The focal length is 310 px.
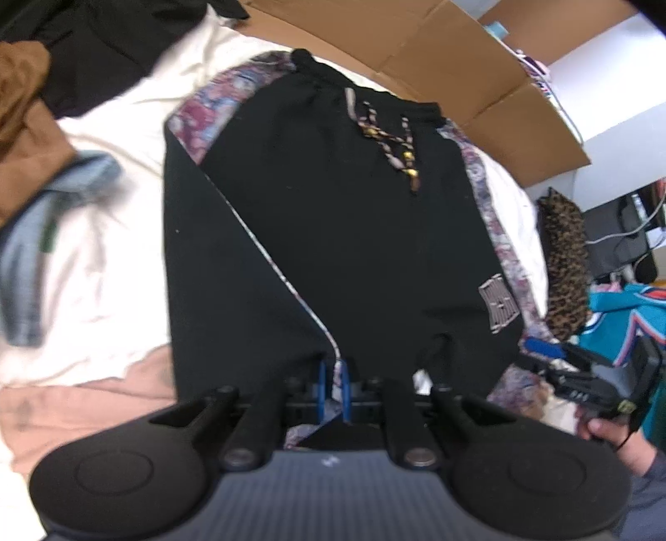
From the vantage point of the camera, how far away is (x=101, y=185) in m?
0.183

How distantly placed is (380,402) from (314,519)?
0.177ft

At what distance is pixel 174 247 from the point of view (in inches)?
8.38

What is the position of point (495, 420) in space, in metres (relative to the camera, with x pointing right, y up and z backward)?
(0.047, -0.038, -0.071)

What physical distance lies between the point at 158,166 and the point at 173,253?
0.086 metres

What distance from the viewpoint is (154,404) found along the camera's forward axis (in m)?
0.185

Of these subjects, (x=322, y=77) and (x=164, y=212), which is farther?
(x=322, y=77)

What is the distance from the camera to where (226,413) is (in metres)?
0.081

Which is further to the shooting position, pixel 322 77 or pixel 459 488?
pixel 322 77

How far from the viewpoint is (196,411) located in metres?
0.079

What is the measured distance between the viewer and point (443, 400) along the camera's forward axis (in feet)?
0.273

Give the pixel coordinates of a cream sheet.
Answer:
(104, 266)

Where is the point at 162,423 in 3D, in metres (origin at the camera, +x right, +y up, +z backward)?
(-0.046, -0.037, -0.069)

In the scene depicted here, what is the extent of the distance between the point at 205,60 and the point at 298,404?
1.298 ft

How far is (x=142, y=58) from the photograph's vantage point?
214 mm

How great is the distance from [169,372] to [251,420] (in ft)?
0.538

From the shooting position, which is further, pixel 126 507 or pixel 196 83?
pixel 196 83

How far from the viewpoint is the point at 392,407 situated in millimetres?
82
